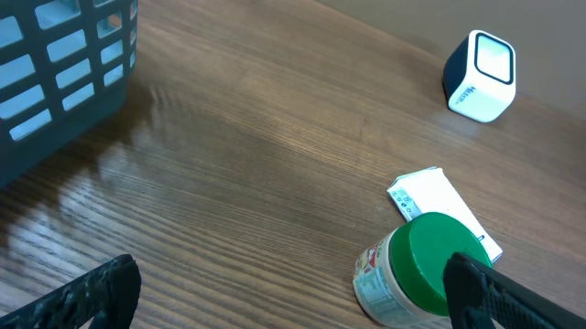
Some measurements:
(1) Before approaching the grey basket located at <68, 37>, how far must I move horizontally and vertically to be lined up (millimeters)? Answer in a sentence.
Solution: Lining the jaws up with the grey basket located at <68, 37> requires a translation of 134 mm left and 63 mm up.
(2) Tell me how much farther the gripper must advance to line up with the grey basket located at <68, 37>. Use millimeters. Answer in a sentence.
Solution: For the fingertips to be even with the grey basket located at <68, 37>, the arm must advance 119 mm.
